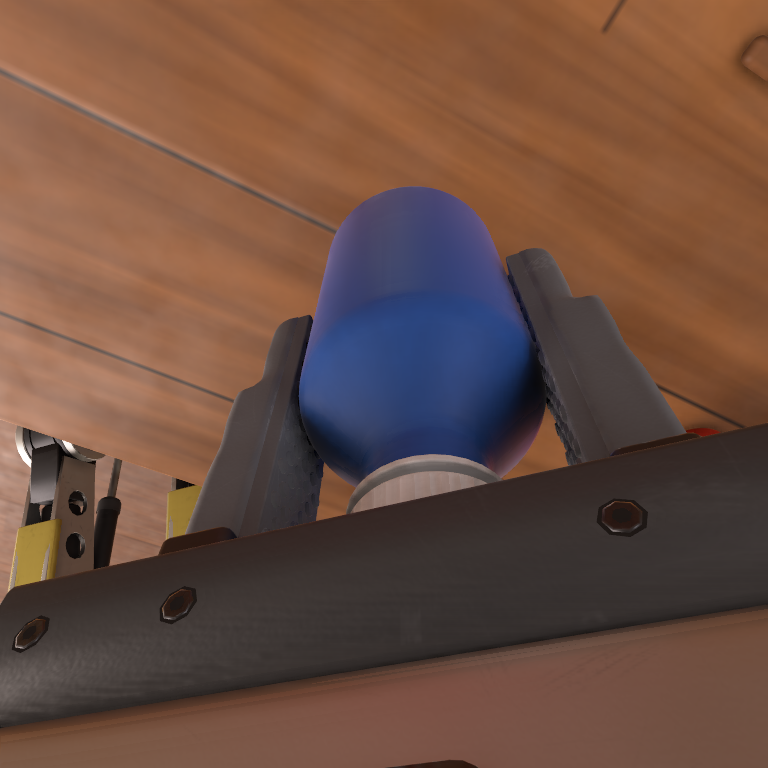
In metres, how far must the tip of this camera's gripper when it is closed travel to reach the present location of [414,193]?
0.04

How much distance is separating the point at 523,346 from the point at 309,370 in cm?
4.1

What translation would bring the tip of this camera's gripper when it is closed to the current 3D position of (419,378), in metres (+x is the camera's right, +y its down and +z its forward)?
(-0.002, 0.017, -0.052)

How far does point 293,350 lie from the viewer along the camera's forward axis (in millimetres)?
137

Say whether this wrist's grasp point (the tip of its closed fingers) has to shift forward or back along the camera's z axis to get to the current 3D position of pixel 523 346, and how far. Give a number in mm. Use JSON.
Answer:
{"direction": "back", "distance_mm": 44}

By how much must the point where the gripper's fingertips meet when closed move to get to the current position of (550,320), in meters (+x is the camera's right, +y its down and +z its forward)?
(0.024, 0.005, -0.041)

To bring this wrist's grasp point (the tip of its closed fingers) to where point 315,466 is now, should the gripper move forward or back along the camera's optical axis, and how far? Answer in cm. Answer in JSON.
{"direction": "back", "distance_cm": 2.6}

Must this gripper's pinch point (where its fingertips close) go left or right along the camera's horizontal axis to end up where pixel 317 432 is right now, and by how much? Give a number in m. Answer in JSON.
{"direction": "left", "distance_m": 0.022}

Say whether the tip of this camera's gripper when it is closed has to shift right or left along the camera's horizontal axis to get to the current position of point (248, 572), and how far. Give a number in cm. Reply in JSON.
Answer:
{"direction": "left", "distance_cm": 2.4}

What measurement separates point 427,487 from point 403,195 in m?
0.10

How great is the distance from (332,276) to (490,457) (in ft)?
0.20

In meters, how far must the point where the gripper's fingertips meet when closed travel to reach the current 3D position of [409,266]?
0.04

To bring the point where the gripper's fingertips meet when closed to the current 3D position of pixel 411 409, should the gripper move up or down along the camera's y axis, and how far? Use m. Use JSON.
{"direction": "down", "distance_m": 0.022}

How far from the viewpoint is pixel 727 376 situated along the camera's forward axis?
0.37 meters

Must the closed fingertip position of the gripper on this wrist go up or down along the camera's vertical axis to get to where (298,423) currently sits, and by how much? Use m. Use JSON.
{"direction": "down", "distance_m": 0.026}

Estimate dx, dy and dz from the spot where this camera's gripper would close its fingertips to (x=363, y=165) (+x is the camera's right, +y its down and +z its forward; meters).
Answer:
(-0.019, -0.095, 0.142)

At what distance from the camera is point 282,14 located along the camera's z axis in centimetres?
25.6

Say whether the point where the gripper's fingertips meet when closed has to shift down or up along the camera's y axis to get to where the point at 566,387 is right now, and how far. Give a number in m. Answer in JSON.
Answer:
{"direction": "down", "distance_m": 0.018}

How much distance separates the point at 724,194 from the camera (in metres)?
0.30

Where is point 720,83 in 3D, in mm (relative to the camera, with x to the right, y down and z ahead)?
(159, -142, 270)
